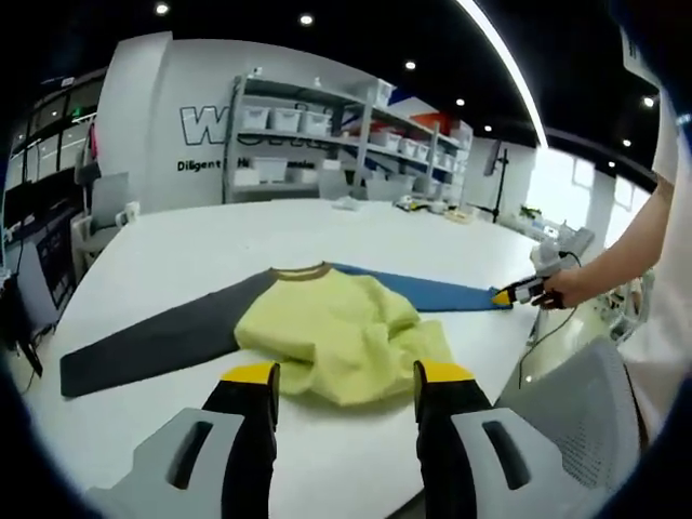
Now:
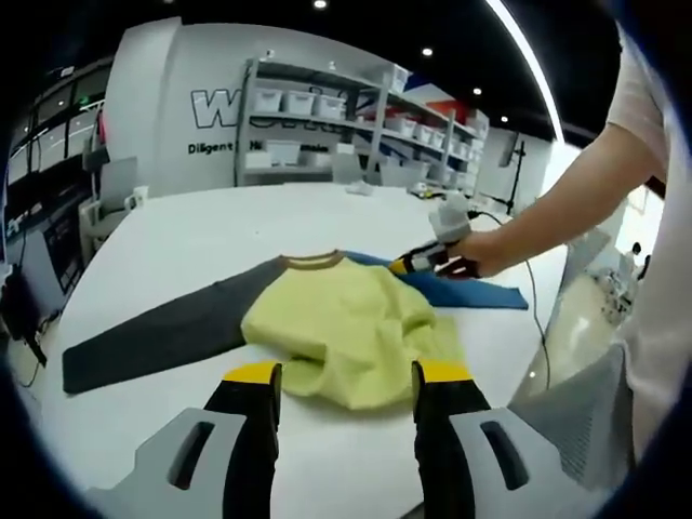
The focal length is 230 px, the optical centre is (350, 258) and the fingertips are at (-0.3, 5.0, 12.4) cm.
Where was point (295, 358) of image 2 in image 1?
[287, 360]
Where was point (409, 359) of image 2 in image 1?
[397, 359]
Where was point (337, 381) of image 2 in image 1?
[327, 380]
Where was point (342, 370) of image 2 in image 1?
[331, 370]
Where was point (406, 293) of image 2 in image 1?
[391, 300]
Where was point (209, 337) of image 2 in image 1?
[203, 343]
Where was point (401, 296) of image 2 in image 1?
[387, 303]
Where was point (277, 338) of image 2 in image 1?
[269, 343]
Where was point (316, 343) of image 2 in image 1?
[306, 346]
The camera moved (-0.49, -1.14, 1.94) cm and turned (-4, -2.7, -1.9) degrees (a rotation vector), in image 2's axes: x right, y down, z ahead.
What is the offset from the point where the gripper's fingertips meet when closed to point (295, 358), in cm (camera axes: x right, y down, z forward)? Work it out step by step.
Match in image 1: (287, 360)
Lens distortion: too large to triangulate
Depth by eye ≈ 24.2 cm
Right of the camera ≈ -6.3 cm
Down from the camera ≈ 11.5 cm
From the fingertips = (right, down, depth) − fingertips = (-6.3, 11.5, 24.2) − (-0.3, 5.0, 12.4) = (-6.0, 6.5, 11.8) cm
Is that point where the fingertips would close? no
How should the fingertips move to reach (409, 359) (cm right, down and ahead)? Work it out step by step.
Match in image 1: (397, 359)
Lens distortion: too large to triangulate
Depth by eye ≈ 21.5 cm
Right of the camera ≈ 6.1 cm
Down from the camera ≈ 10.4 cm
From the fingertips = (right, down, depth) − fingertips = (6.1, 10.4, 21.5) − (-0.3, 5.0, 12.4) = (6.4, 5.4, 9.1) cm
Is that point where the fingertips would close? no
